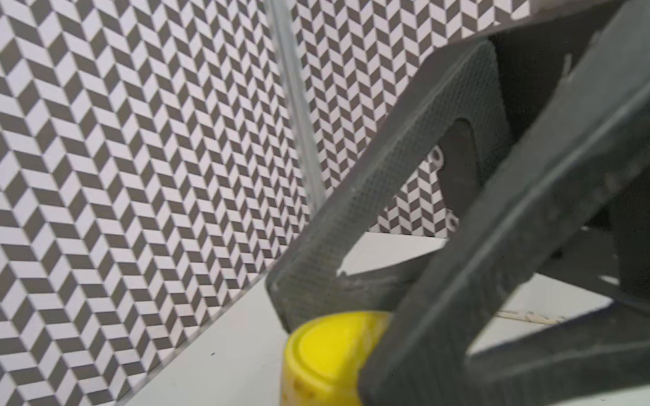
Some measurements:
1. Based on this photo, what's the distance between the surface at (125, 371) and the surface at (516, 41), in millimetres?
Roughly 602 millimetres.
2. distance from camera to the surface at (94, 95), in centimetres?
Roughly 50.8 centimetres.
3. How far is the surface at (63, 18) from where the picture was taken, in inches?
Roughly 18.7 inches.
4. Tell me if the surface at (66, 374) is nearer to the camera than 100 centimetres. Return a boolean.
True
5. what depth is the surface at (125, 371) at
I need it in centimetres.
Roughly 55.2 centimetres.
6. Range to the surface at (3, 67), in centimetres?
Roughly 42.9 centimetres.
